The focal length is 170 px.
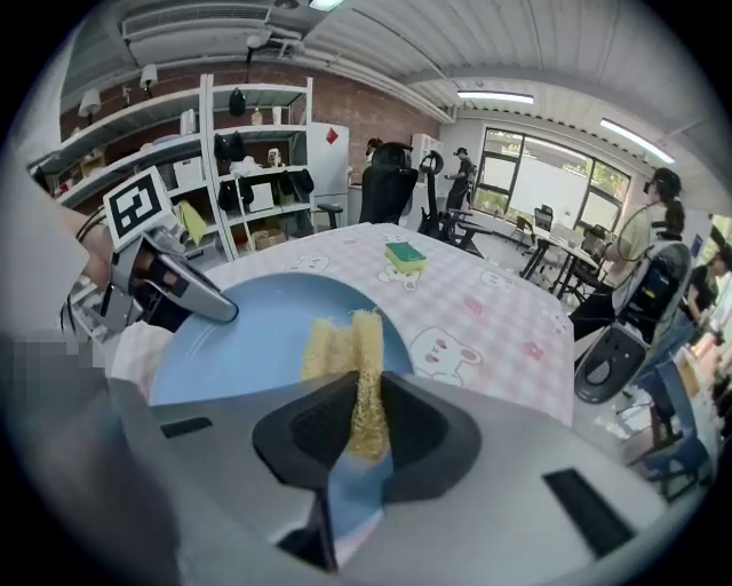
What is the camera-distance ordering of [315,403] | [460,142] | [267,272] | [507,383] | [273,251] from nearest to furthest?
[315,403], [507,383], [267,272], [273,251], [460,142]

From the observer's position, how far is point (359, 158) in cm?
252.2

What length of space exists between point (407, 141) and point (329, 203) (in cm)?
254.7

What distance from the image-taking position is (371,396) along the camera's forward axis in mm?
99

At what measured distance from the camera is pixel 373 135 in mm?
2419

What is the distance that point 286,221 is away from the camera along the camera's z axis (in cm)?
201.5

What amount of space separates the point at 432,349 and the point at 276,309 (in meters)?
0.197

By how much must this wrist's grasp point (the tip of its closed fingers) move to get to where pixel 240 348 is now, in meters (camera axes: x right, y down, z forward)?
(-0.140, 0.015, 0.052)

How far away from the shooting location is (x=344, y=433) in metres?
0.086

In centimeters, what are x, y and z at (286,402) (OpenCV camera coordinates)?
(-3.6, 4.9, 6.0)

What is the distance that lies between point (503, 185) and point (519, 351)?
4.706 m

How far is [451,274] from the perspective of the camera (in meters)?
0.347

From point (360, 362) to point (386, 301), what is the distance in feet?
0.538

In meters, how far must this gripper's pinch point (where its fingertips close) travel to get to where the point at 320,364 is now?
0.032

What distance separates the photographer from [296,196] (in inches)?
71.19

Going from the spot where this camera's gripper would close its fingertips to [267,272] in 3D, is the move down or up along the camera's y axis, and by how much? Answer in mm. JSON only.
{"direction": "up", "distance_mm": 82}

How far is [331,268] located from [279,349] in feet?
0.644

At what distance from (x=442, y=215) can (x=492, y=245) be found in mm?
2483

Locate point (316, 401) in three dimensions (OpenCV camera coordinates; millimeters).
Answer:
(-25, 51, 66)

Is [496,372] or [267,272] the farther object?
[267,272]

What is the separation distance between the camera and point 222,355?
0.146 metres

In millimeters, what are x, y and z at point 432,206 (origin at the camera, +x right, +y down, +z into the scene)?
(440, -587, 1143)

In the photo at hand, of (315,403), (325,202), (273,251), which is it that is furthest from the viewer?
(325,202)

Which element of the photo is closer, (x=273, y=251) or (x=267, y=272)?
(x=267, y=272)

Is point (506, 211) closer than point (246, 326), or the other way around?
point (246, 326)

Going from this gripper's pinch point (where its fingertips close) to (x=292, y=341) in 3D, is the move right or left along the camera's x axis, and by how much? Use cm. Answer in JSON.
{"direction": "left", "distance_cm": 8.3}

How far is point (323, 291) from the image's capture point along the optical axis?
0.201 meters
